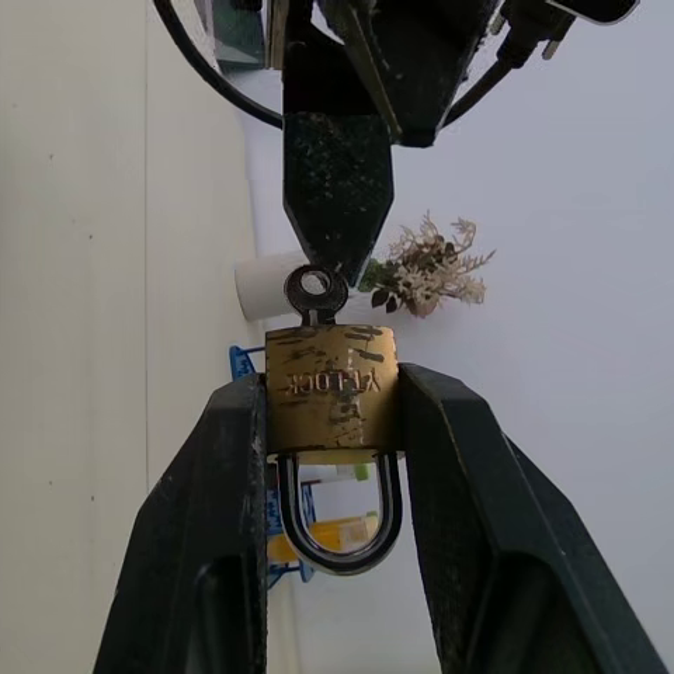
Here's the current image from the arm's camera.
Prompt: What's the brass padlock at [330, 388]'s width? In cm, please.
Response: 2.3 cm.

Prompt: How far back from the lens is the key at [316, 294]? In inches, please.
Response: 4.4 in.

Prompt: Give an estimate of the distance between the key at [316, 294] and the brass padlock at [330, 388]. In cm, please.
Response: 2.4 cm.

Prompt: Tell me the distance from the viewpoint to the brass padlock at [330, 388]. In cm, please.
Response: 9.5 cm.

